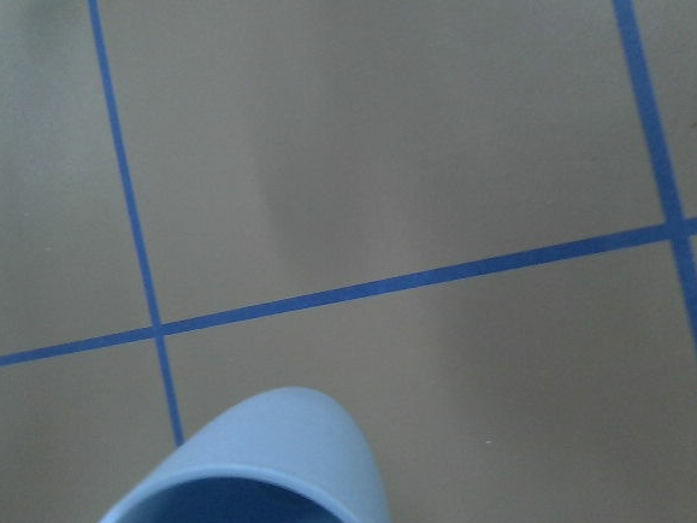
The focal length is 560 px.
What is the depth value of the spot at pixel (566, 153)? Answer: Its depth is about 13.5 inches.
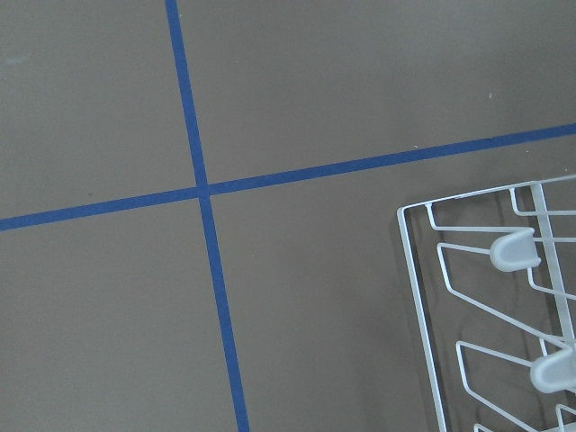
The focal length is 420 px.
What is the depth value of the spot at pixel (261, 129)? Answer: Its depth is about 15.0 inches.
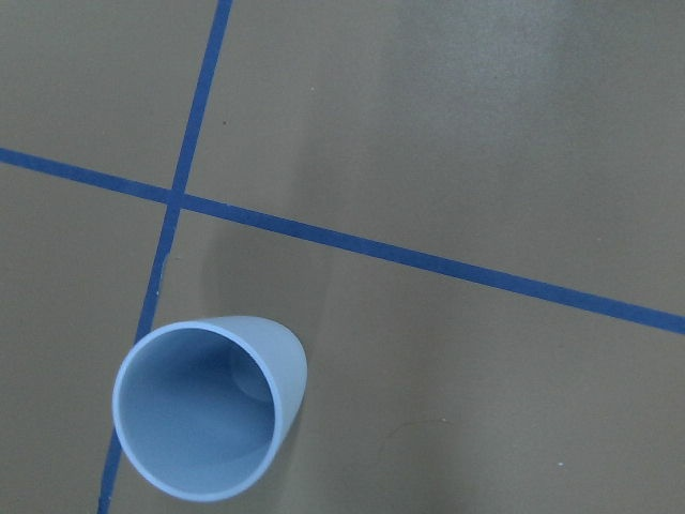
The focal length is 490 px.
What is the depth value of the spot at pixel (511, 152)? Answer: Its depth is about 11.8 inches.
